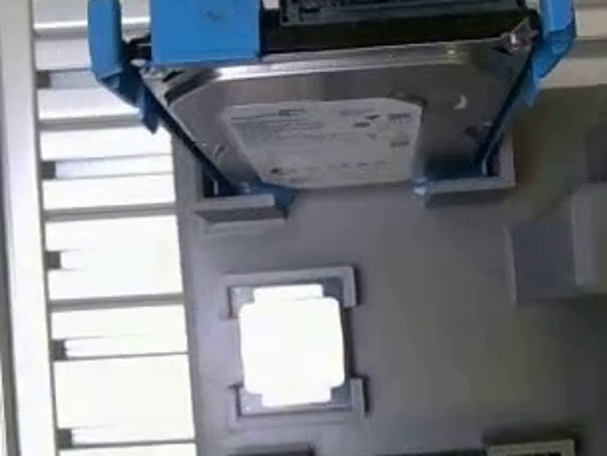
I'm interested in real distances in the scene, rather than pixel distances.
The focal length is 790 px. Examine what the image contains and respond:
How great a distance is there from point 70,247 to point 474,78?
217 millimetres

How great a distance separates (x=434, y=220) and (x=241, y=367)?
10.5 centimetres

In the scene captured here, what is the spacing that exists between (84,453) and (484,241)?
0.660 feet

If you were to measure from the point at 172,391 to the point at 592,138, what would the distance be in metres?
0.212

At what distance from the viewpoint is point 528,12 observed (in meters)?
0.194

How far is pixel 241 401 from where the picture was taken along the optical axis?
32.8 cm

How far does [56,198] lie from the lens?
365mm

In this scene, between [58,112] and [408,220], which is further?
[58,112]

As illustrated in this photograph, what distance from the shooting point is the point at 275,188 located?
326mm

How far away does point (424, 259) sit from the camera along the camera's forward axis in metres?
0.337

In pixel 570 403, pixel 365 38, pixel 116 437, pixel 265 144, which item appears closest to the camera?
pixel 365 38

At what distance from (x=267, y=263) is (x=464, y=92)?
14.4cm

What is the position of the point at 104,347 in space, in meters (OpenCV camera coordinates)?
(-0.089, 0.054, 0.357)

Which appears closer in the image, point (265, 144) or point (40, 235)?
point (265, 144)

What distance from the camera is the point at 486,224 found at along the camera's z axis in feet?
1.102

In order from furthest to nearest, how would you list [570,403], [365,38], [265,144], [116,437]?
[116,437], [570,403], [265,144], [365,38]

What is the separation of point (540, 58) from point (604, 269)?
58 millimetres

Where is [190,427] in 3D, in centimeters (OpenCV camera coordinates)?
(-5.0, 8.9, 34.7)

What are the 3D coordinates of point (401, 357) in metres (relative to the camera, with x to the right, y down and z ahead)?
(0.042, 0.056, 0.332)

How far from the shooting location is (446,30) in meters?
0.196

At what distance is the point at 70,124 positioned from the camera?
1.210ft

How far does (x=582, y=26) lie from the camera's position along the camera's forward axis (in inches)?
13.85

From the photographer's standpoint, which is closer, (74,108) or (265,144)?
(265,144)
